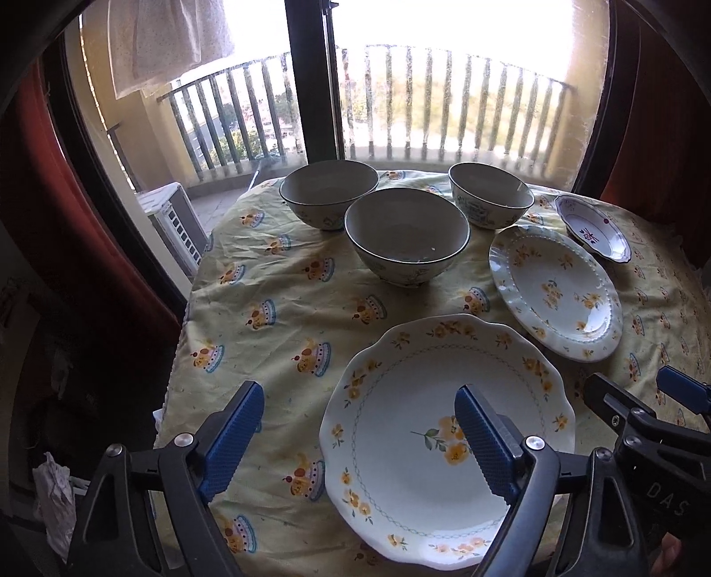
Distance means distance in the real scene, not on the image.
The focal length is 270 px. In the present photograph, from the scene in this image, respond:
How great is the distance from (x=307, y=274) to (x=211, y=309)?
128mm

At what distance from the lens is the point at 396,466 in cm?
20.7

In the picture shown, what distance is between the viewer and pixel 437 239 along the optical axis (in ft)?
0.934

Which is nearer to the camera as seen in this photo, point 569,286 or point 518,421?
point 518,421

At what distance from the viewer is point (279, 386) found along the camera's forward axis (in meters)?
0.253

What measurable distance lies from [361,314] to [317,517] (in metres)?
0.209

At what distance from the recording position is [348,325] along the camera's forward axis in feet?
0.938

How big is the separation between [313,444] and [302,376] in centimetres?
6.7

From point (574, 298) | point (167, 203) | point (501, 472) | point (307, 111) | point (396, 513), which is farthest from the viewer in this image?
point (167, 203)

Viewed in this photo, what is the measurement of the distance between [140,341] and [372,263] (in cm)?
96.5

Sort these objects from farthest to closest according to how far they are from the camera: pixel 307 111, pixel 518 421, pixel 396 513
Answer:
pixel 307 111
pixel 518 421
pixel 396 513

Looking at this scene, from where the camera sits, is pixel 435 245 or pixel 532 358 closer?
pixel 532 358

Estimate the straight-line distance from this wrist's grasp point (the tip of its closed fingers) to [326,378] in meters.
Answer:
0.134

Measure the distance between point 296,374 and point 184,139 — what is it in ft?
8.180

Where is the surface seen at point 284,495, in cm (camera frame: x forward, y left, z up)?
(19.7, 6.6, -16.6)

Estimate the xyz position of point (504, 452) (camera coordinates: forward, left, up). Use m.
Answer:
(0.069, -0.046, -0.045)

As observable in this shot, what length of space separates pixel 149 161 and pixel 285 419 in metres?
2.566

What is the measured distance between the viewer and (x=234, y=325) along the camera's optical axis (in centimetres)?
29.4

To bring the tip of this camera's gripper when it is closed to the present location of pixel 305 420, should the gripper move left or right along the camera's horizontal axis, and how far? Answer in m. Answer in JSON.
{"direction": "left", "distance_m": 0.048}

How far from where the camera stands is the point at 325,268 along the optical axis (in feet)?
1.074

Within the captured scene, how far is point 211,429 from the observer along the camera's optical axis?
0.075 meters

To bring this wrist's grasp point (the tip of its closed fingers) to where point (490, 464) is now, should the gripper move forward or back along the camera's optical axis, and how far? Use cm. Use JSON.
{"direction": "back", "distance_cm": 5.5}

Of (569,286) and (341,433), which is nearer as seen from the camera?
(341,433)

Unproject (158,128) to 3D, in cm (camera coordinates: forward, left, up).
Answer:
(141.7, 164.7, 150.3)

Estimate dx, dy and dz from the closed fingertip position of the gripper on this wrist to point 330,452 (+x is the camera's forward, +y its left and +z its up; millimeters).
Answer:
(66, 22, -79)

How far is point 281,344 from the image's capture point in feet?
0.914

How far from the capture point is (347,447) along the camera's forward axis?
206mm
